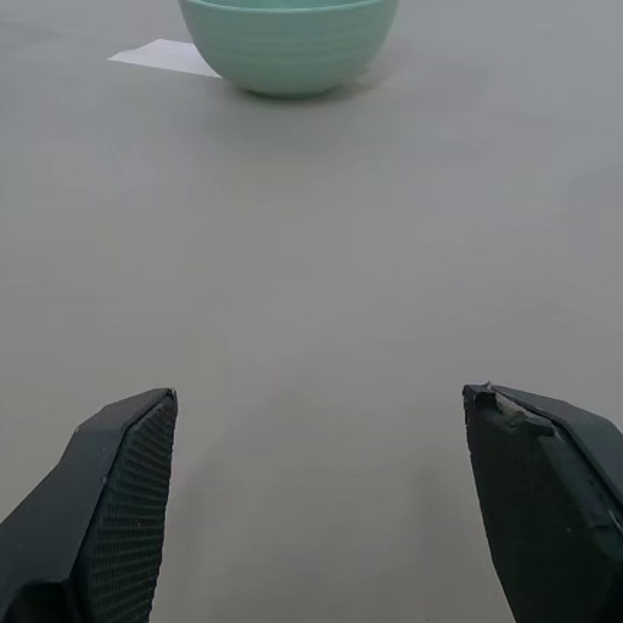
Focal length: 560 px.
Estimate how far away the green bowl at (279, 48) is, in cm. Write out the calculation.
Real size ≈ 10.1 cm
Edge pixels: (198, 48), (379, 48)
Apparent size = 379 − 198 = 181 px
Depth = focal length × real size / apparent size = 560 × 10.1 / 181 = 31.2 cm
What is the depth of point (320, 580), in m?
0.095
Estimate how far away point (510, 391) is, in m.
0.091
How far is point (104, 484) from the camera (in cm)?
6.7
